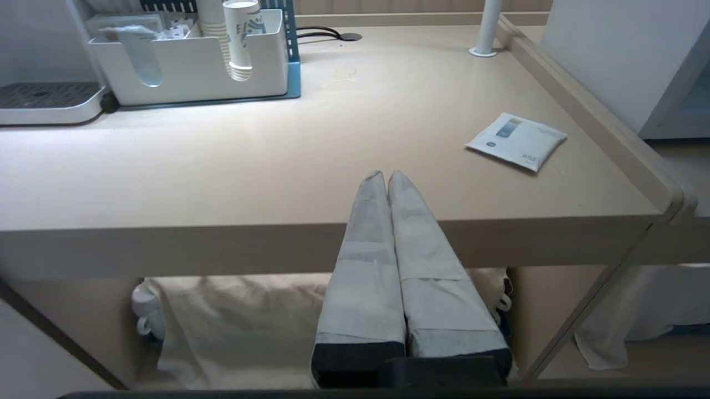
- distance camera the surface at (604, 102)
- 21.0 inches
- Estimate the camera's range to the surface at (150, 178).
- 17.8 inches
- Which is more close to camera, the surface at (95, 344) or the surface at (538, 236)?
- the surface at (538, 236)
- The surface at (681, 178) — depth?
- 15.8 inches
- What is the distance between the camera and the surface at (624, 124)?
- 19.0 inches
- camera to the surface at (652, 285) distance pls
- 27.0 inches
